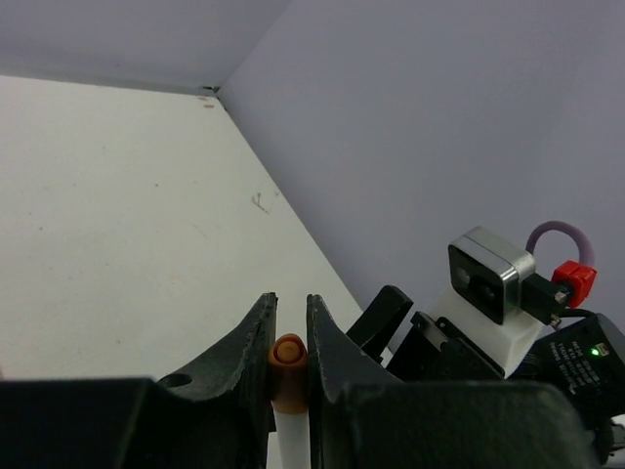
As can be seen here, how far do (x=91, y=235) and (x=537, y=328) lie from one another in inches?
17.84

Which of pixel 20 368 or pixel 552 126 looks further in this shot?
pixel 552 126

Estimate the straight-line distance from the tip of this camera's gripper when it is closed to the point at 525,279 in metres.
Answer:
0.12

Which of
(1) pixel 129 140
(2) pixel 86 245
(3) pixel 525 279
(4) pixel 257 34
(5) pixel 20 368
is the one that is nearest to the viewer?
(3) pixel 525 279

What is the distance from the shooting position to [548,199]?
2.084 feet

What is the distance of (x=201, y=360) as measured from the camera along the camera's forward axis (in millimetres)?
85

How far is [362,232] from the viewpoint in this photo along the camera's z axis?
0.80m

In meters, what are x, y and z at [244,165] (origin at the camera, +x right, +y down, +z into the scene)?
(-0.146, -0.142, 0.752)

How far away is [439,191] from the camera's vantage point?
0.71 metres

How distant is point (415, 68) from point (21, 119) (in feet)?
1.97

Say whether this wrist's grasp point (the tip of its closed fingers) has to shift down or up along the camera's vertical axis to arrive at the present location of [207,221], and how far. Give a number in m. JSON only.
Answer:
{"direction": "up", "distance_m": 0.050}

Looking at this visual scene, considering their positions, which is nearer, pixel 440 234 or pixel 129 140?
pixel 129 140

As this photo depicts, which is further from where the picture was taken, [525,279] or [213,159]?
[213,159]

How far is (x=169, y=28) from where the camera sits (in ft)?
2.03

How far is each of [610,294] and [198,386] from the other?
757 millimetres

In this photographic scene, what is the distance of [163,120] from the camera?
0.65m

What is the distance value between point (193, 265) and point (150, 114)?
0.934 feet

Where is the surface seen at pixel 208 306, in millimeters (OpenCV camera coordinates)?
(-148, 92, 510)

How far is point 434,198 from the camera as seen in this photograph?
0.72 meters

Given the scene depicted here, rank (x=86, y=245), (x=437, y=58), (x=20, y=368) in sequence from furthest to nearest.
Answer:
1. (x=437, y=58)
2. (x=86, y=245)
3. (x=20, y=368)

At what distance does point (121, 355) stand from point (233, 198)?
0.34 meters

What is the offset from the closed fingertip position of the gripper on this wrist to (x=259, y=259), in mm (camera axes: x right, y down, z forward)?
(-91, 12, 488)

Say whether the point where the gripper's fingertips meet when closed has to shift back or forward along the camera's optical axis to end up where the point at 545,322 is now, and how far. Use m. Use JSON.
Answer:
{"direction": "forward", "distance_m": 0.050}

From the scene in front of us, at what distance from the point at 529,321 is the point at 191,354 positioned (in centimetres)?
37.7

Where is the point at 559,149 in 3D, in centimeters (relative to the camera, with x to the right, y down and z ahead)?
(39.0, -14.4, 61.2)

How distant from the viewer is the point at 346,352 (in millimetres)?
90

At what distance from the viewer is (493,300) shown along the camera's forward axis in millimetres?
205
